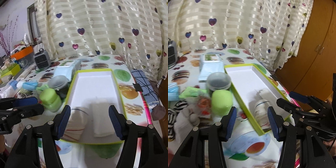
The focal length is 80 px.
true distance the rolled cream cloth @ (78, 124) to the folded white cloth @ (101, 118): 71 millimeters
depth reading for the surface at (56, 92): 235 millimeters
camera depth of the folded white cloth @ (101, 118): 186 millimeters
greater camera distance (the lime-rimmed white box @ (119, 94), the rolled cream cloth @ (78, 124)): the lime-rimmed white box
